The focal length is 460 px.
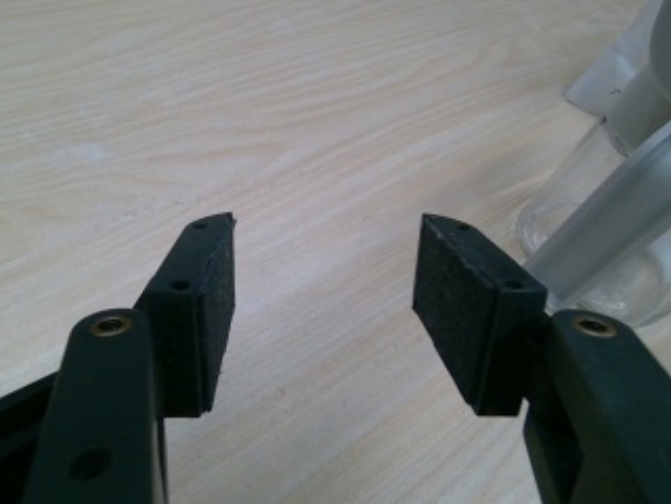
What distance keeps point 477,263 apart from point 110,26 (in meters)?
0.277

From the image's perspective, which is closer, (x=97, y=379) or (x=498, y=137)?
(x=97, y=379)

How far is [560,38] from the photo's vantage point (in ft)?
1.282

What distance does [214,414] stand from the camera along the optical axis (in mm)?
147

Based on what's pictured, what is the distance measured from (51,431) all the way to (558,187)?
0.207 m

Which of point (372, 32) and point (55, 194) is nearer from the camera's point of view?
point (55, 194)

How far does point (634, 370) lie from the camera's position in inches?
2.59

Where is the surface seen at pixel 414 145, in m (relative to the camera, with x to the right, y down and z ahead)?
(0.043, -0.059, 0.258)

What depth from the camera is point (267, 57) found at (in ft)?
0.918

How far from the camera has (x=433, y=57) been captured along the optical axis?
1.066 ft

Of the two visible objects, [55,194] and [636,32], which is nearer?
[55,194]

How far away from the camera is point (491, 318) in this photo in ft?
0.265

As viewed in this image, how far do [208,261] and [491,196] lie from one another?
0.636 ft

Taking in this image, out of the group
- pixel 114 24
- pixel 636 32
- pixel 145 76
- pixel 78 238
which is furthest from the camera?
pixel 636 32

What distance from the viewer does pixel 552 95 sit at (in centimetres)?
32.8

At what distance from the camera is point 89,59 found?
0.241 meters

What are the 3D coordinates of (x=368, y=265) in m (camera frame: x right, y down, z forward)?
(0.013, 0.006, 0.199)

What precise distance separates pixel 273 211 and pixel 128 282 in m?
0.070

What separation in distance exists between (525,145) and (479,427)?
0.183 metres

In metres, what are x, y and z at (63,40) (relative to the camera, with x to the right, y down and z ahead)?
(-0.155, -0.120, 0.246)

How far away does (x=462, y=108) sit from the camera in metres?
0.293

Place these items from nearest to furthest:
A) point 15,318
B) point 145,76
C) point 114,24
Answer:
point 15,318
point 145,76
point 114,24

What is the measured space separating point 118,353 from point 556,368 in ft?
0.217
